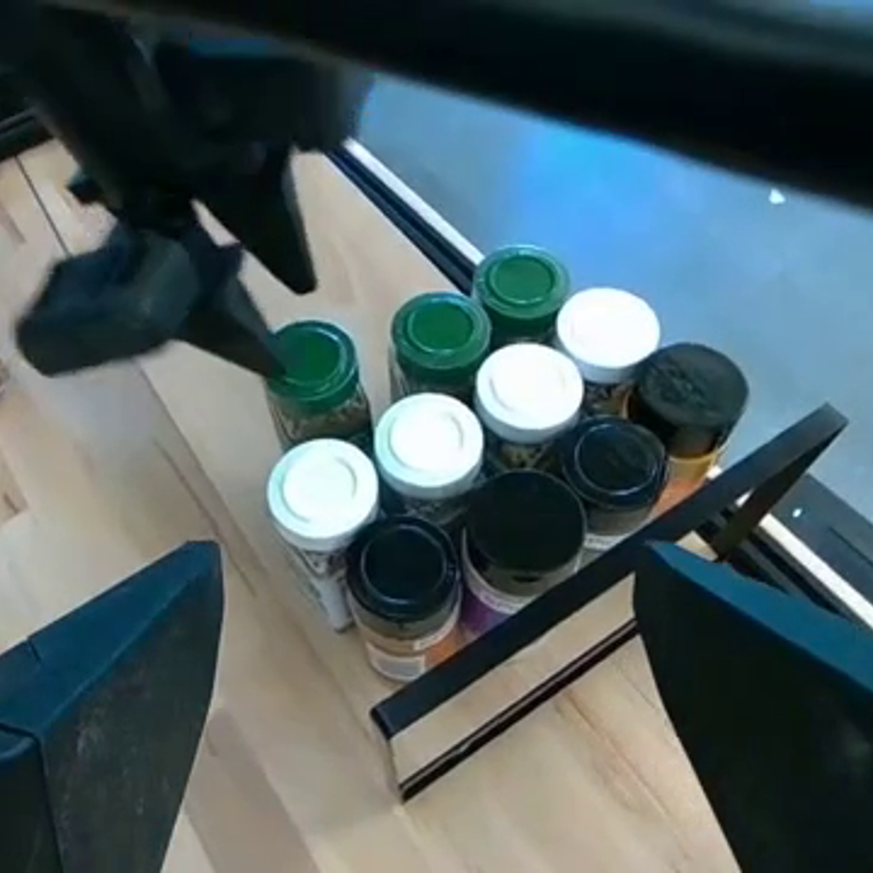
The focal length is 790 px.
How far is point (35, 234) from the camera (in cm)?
63.2
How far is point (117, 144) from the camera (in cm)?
24.7
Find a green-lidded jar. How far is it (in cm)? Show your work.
Position in the image: (437, 323)
Edges: (392, 343), (489, 349)
Apparent span = √((489 - 392)² + (349 - 343)²) = 97 px
Actual span ≈ 4.3 cm
Depth = focal length × actual span / apparent span = 790 × 4.3 / 97 = 35.0 cm
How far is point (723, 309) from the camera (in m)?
1.523
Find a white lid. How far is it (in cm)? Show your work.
Position in the image: (326, 474)
Edges: (322, 440), (322, 551)
Apparent span = 551 - 440 = 111 px
Actual span ≈ 4.6 cm
Depth = focal length × actual span / apparent span = 790 × 4.6 / 111 = 32.7 cm
